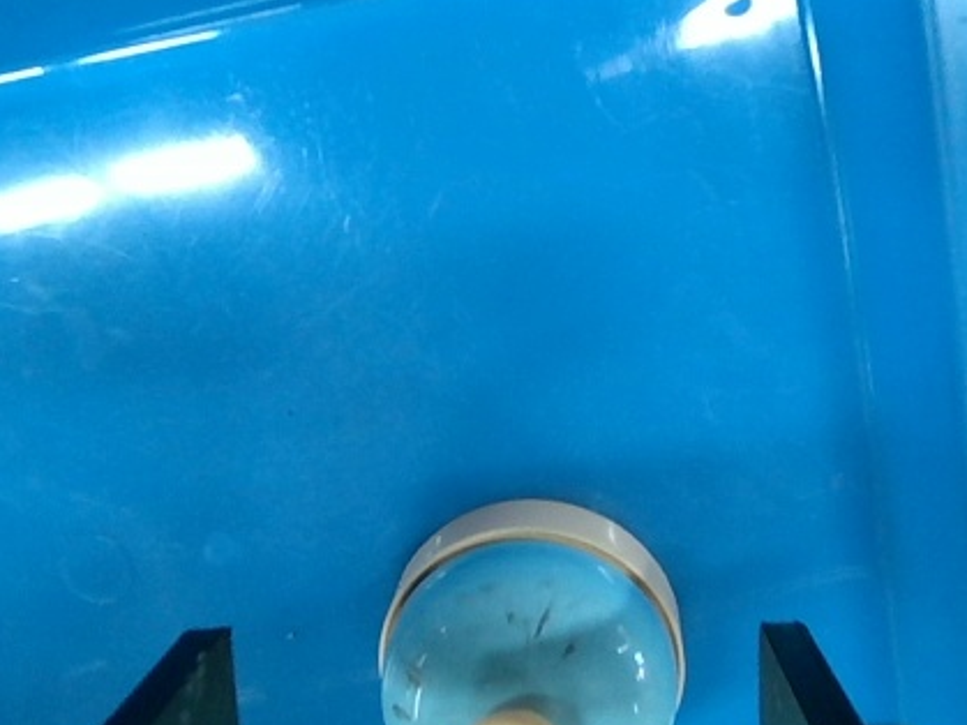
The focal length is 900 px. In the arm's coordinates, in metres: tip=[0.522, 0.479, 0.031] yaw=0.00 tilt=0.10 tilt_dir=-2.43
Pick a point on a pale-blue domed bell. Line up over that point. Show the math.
Pale-blue domed bell: at (536, 666)
Where the gripper would land: (496, 640)
Error right in the picture ≈ 0.008 m
Error up in the picture ≈ -0.003 m
Picture right, in the arm's axes = (cos(yaw), sin(yaw)) = (cos(0.00), sin(0.00)) = (1.000, 0.000)
Picture up, in the arm's axes = (-sin(yaw), cos(yaw)) = (0.000, 1.000)
Move = error right × picture right + error up × picture up = 0.008 × (1.000, 0.000) + (-0.003) × (0.000, 1.000) = (0.008, -0.003) m
Goal = tip + move = (0.522, 0.479) + (0.008, -0.003) = (0.530, 0.476) m
Length of the move = √(0.008² + (-0.003)²) = 0.009 m
Lined up before the move (within 0.02 m)? 0.009 < 0.02, so yes
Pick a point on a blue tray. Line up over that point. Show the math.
Blue tray: at (965, 222)
Where the gripper would land: (496, 640)
Error right in the picture ≈ 0.080 m
Error up in the picture ≈ 0.075 m
Picture right, in the arm's axes = (cos(yaw), sin(yaw)) = (cos(0.00), sin(0.00)) = (1.000, 0.000)
Picture up, in the arm's axes = (-sin(yaw), cos(yaw)) = (0.000, 1.000)
Move = error right × picture right + error up × picture up = 0.080 × (1.000, 0.000) + 0.075 × (0.000, 1.000) = (0.080, 0.075) m
Goal = tip + move = (0.522, 0.479) + (0.080, 0.075) = (0.602, 0.554) m
Length of the move = √(0.080² + 0.075²) = 0.110 m
Lined up before the move (within 0.02 m)? 0.110 ≥ 0.02, so no
